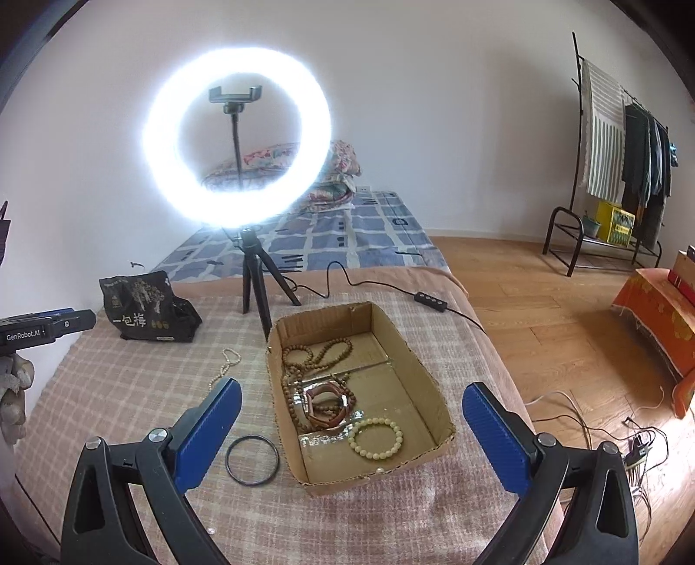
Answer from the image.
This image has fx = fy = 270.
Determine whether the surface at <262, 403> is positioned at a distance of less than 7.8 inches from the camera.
No.

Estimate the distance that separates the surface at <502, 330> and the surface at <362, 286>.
Around 26.9 inches.

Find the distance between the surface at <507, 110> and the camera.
46.0 inches, roughly.

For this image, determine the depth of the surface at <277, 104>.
I'd say 47.7 inches.

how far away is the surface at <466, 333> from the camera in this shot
About 17.3 inches from the camera.

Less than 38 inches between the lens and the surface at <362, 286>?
Yes.

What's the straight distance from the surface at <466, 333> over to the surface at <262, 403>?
Best guess: 13.9 inches.

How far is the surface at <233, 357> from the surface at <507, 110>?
That's roughly 77.2 inches.

